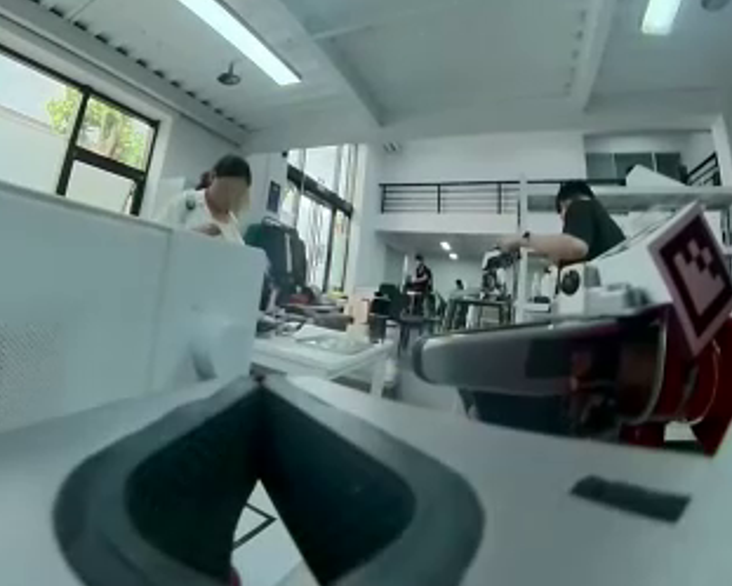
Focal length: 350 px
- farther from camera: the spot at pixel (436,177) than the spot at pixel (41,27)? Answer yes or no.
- yes
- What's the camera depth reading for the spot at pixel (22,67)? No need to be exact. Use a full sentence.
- Looking through the camera, the spot at pixel (22,67) is about 1.5 metres away.
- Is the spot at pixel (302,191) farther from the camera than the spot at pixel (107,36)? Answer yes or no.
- yes
